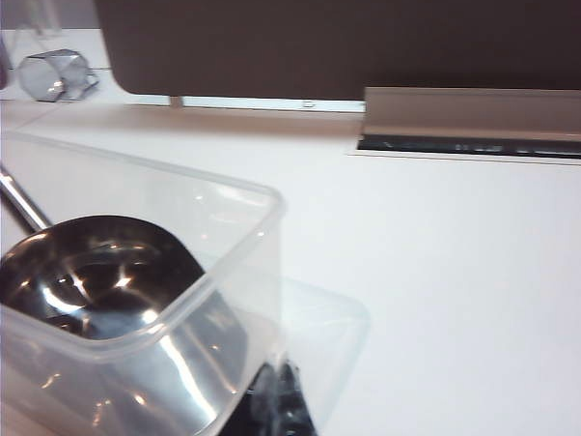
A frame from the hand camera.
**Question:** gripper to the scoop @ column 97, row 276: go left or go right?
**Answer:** The scoop @ column 97, row 276? left.

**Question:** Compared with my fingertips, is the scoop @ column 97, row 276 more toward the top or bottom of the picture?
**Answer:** The scoop @ column 97, row 276 is closer to the top edge than the fingertips.

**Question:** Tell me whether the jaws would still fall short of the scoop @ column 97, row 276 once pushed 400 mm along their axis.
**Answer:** no

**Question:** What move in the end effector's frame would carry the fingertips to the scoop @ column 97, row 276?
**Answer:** Shift 136 mm left, 82 mm down and 169 mm forward.

